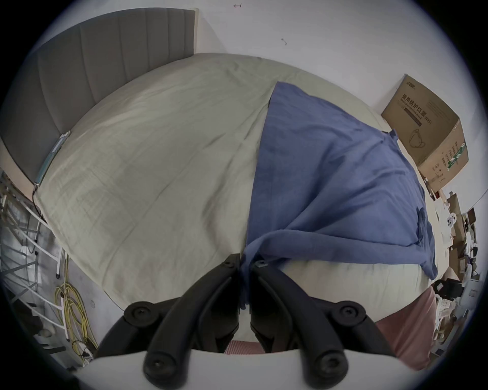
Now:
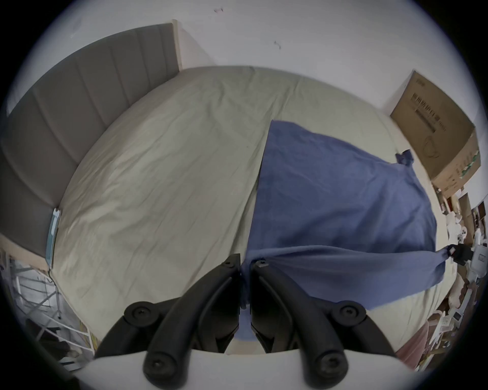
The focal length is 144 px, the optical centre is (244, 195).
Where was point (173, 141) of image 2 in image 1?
[199, 82]
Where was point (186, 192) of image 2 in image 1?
[213, 100]
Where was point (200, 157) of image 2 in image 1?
[224, 88]
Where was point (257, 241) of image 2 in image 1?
[274, 126]
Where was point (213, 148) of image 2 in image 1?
[234, 86]
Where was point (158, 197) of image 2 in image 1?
[187, 102]
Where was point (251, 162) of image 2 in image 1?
[264, 95]
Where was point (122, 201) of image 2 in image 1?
[149, 107]
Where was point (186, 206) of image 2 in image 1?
[214, 106]
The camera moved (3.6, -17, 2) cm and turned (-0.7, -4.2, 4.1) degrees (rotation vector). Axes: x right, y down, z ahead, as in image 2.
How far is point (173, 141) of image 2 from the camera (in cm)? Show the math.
Same point in image 1: (199, 82)
Lens distortion: too large to triangulate
Depth by eye ≈ 26.5 cm
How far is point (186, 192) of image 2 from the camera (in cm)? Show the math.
Same point in image 1: (213, 100)
Lens distortion: too large to triangulate
Depth by eye ≈ 20.9 cm
